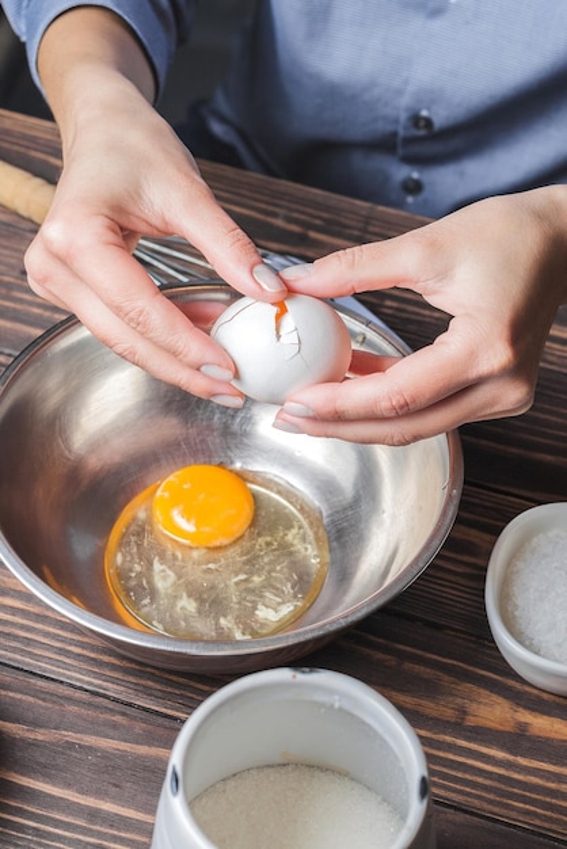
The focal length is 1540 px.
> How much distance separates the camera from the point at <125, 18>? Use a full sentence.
The distance between the camera and the point at <125, 18> comes out to 74.6 centimeters.
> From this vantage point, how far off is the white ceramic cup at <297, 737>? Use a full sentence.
Relative to the camera, the white ceramic cup at <297, 737> sits at a depth of 50.2 centimeters.
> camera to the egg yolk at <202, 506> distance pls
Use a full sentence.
The egg yolk at <202, 506> is at a depth of 62.5 centimeters.
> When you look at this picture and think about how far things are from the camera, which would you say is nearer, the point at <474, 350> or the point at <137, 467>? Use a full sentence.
Checking the point at <474, 350> against the point at <137, 467>, the one with less depth is the point at <474, 350>.
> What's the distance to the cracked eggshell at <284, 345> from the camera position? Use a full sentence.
Seen from the camera, the cracked eggshell at <284, 345> lies at a depth of 57.6 centimeters.
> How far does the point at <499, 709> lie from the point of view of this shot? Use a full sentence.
By my estimate, the point at <499, 709> is 58.0 centimeters from the camera.
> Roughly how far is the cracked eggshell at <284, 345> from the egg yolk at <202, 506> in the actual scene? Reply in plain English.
Straight-line distance, the cracked eggshell at <284, 345> to the egg yolk at <202, 506>: 8.6 centimeters.
